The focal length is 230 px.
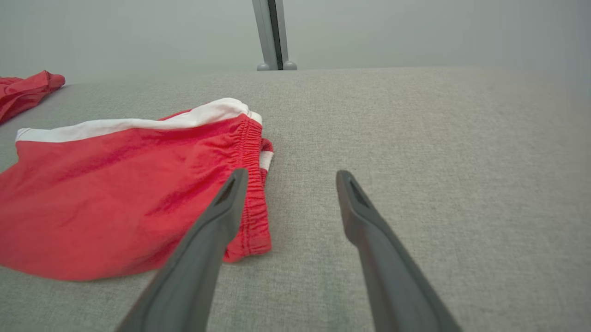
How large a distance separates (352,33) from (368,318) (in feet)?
1.971

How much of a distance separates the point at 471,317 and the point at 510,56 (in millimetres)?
697

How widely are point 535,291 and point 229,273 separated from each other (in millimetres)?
191

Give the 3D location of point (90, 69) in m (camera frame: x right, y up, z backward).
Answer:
(-0.652, 0.301, -0.694)

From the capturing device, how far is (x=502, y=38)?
507 millimetres

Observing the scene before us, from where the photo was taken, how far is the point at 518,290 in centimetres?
12.7

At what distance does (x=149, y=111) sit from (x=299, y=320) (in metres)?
0.301

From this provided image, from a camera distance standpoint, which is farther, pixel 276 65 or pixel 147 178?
pixel 276 65

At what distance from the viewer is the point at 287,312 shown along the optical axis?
0.131m

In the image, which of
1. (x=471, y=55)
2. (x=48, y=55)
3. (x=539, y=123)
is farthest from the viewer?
(x=48, y=55)

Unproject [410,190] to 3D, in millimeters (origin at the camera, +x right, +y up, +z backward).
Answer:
(93, -21, -178)

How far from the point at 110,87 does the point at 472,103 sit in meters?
0.543

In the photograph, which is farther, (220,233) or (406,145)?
(406,145)

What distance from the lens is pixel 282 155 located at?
0.702ft

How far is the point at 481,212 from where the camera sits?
0.160 metres

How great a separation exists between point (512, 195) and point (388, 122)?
0.390 feet

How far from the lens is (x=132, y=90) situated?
1.162ft

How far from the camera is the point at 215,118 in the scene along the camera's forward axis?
19.7cm

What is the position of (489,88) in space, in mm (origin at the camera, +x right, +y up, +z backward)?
(243, 93, -269)

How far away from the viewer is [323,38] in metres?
0.567

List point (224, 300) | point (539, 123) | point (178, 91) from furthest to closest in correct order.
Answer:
point (178, 91), point (539, 123), point (224, 300)

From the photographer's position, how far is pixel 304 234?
0.161m

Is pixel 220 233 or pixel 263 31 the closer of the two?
pixel 220 233
